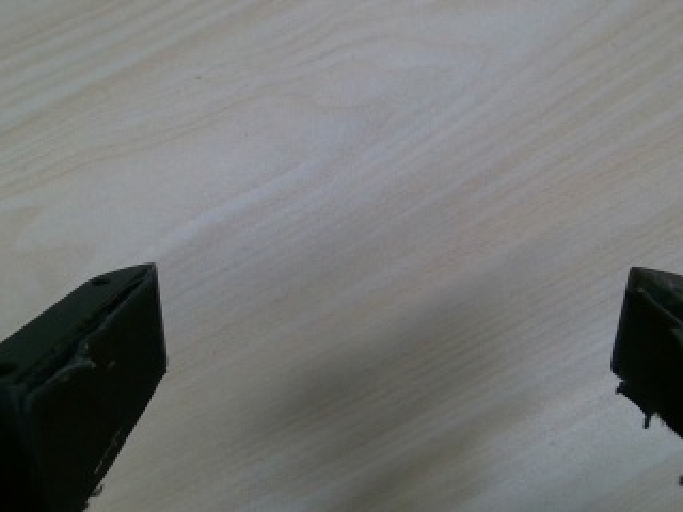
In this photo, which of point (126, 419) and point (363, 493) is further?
point (363, 493)

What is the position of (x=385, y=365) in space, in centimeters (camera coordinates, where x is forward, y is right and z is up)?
(13.6, 1.3, -3.2)

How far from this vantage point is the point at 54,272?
0.149 metres

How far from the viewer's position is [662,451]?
0.126 m

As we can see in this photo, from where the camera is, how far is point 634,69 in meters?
0.144

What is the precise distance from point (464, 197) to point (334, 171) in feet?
0.136

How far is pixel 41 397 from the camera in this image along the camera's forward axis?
5.8 centimetres

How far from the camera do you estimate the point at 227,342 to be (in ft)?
0.463

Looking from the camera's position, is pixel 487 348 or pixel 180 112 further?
pixel 180 112

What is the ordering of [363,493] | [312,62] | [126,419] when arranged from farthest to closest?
[312,62] → [363,493] → [126,419]

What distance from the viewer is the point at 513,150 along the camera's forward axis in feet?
0.471

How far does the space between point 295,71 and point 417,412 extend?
0.115m

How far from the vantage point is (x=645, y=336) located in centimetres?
7.9

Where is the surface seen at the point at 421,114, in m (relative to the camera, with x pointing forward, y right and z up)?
(0.148, 0.026, 0.045)

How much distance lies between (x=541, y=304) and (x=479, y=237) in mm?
26

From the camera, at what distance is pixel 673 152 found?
139 millimetres

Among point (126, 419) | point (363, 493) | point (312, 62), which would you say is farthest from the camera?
point (312, 62)

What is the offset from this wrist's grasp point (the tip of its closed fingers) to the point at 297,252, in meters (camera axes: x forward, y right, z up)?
(0.030, -0.024, 0.009)

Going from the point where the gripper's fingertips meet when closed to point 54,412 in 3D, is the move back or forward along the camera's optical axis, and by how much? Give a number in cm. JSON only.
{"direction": "back", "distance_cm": 5.3}

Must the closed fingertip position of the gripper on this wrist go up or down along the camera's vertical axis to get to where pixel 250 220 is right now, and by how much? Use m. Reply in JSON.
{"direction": "up", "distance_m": 0.019}

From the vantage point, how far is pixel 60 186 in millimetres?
154

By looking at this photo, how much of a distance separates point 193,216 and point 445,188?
0.080 metres

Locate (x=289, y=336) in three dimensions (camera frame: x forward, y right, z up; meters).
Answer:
(0.140, -0.016, -0.024)

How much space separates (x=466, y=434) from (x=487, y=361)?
0.021 m

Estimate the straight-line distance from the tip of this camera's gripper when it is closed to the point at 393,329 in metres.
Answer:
0.029

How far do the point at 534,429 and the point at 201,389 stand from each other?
0.320ft
